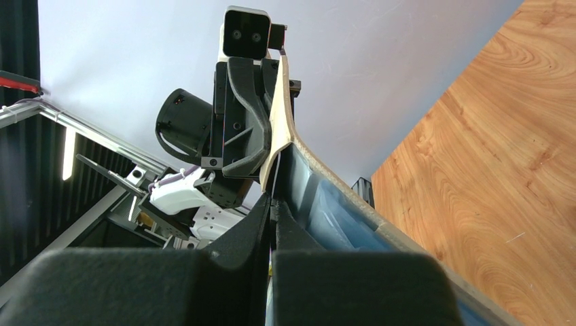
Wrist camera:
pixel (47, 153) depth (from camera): 127in
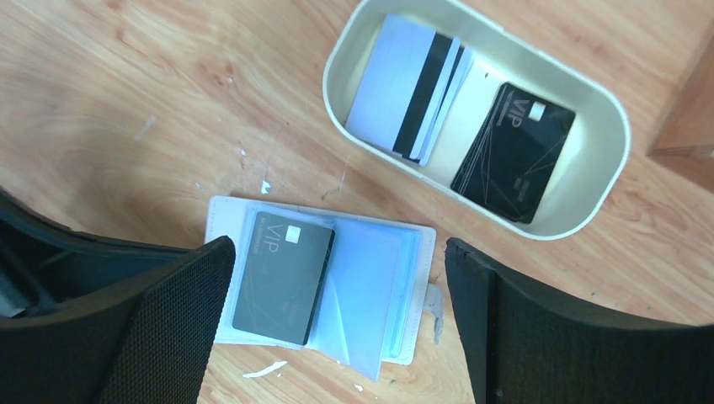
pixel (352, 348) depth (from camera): 10in
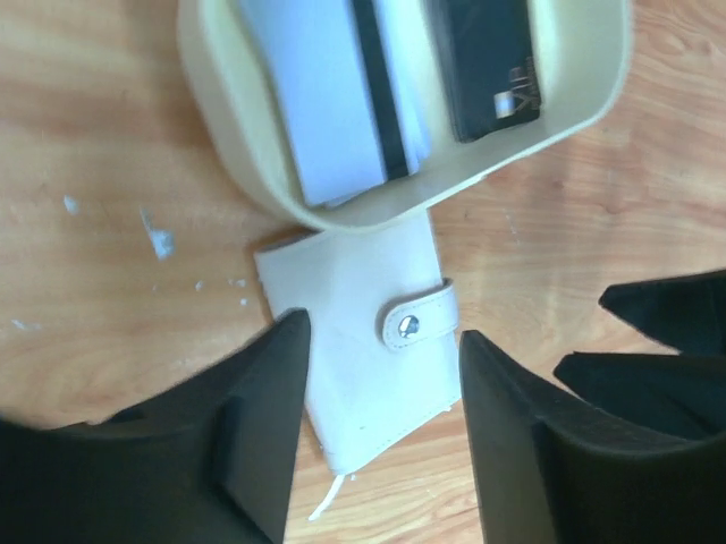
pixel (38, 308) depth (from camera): 6in
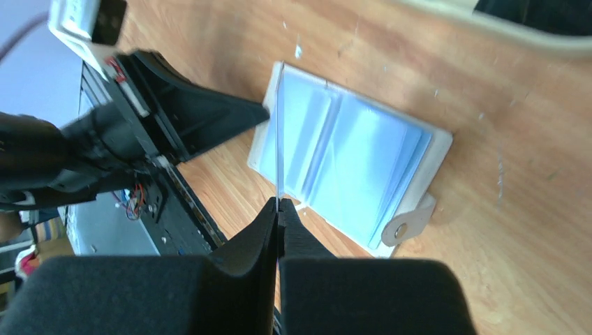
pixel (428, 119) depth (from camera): 8in
